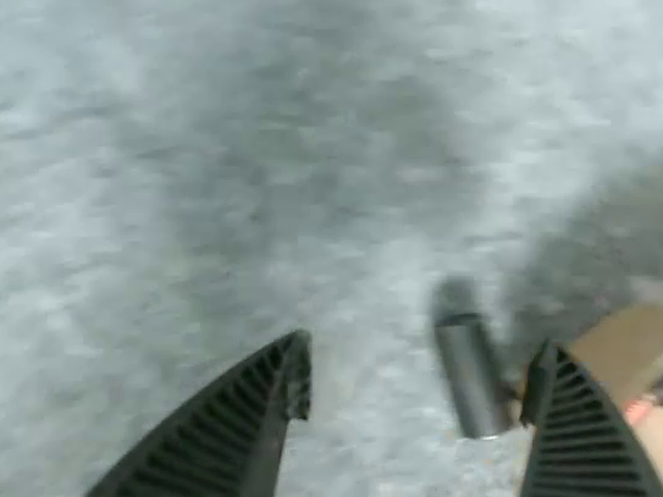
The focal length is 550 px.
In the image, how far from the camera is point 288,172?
16.8 centimetres

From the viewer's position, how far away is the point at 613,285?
0.178 metres

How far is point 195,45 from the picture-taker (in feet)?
0.552

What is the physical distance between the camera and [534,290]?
175 mm

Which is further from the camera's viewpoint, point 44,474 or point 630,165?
point 630,165

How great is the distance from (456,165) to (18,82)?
0.435 ft

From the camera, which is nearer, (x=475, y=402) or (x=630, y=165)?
(x=475, y=402)

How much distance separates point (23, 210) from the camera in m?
0.162

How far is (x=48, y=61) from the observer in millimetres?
165

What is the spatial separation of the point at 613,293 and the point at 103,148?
0.542 ft

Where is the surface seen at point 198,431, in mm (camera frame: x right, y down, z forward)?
(-22, 30, 93)

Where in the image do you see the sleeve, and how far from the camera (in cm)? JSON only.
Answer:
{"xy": [471, 373], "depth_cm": 16.2}

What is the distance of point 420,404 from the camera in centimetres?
17.0

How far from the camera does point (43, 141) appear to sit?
0.163m

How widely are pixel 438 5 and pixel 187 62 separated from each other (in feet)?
0.268

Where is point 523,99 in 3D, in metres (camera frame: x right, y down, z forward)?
(0.062, -0.049, 0.177)
